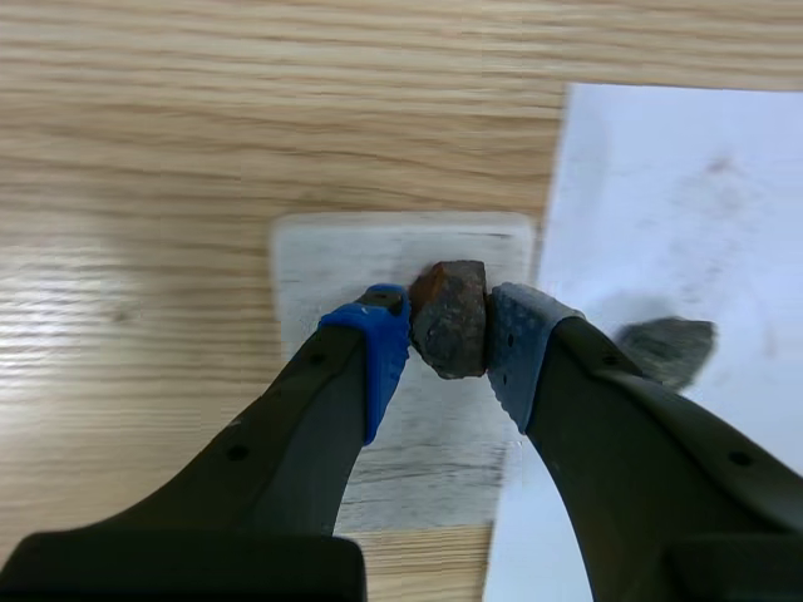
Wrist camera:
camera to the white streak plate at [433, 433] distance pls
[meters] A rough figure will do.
Looks like 0.14m.
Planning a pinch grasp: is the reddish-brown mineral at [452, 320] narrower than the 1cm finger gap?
no
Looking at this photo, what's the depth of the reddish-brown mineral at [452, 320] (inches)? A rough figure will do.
Around 5in.
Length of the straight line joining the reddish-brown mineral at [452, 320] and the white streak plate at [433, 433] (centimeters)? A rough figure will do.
Looks like 3cm.
